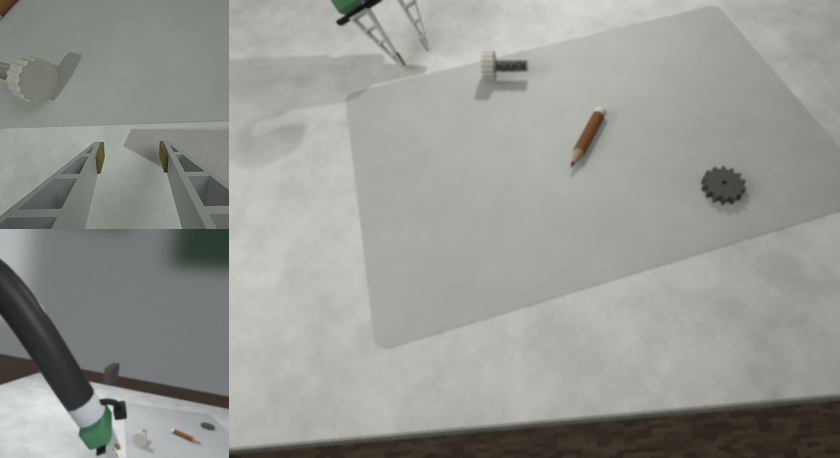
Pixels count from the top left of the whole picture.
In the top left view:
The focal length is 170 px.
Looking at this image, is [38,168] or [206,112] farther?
[38,168]

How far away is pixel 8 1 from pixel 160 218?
301mm

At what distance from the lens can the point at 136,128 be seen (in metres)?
0.130

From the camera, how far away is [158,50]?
141 mm

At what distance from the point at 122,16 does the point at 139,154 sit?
13.2 cm

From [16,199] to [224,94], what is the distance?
0.182 meters

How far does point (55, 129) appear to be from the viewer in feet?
0.524

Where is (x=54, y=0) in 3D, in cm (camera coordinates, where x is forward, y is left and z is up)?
(21.9, 7.2, 13.9)

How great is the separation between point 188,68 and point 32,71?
0.405 feet

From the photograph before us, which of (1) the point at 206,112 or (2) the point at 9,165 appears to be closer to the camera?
(1) the point at 206,112

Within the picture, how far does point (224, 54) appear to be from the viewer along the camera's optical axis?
118 mm

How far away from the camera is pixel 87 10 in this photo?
0.626 ft

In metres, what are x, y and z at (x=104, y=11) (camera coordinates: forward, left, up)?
(0.180, 0.009, 0.106)

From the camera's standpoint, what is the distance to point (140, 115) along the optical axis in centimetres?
13.1

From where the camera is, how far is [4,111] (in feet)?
0.630

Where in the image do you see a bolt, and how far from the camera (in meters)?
[28,78], 0.146 meters

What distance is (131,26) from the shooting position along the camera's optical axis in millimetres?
160
